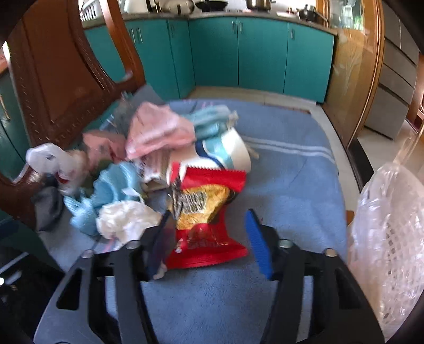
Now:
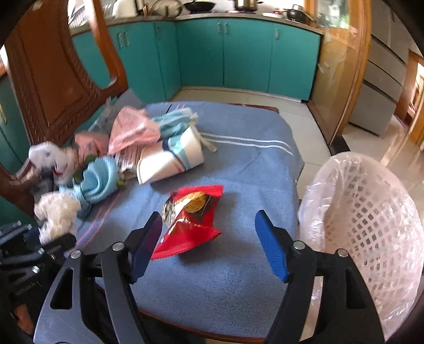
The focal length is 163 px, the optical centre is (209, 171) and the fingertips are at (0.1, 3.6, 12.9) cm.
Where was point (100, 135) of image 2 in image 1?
[116, 135]
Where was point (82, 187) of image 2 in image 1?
[94, 201]
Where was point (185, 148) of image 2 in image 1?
[232, 154]
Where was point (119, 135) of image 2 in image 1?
[140, 135]
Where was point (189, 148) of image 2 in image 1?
[236, 154]
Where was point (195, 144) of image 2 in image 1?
[243, 149]
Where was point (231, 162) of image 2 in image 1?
[278, 172]
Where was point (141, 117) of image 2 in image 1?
[171, 114]
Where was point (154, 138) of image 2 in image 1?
[188, 141]
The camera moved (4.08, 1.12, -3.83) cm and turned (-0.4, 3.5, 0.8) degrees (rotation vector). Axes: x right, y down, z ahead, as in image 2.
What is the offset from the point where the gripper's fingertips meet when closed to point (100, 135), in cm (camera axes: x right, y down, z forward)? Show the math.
Match in image 1: (116, 135)
Lens distortion: too large to triangulate
Depth ≈ 23.5 cm
Right of the camera ≈ -19.2 cm
Down from the camera ≈ -6.4 cm
Offset = (right, down, depth) − fingertips = (-19.2, -6.4, 23.5) − (0.1, 3.6, 12.9) = (-19.3, -10.0, 10.6) cm
Between the fingers? no
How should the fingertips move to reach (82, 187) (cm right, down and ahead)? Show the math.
Match in image 1: (94, 201)
Lens distortion: too large to triangulate
Depth ≈ 16.8 cm
Right of the camera ≈ -16.9 cm
Down from the camera ≈ 2.1 cm
Offset = (right, down, depth) − fingertips = (-16.9, 2.1, 16.8) − (0.1, 3.6, 12.9) = (-17.0, -1.5, 3.9) cm
Between the fingers? no
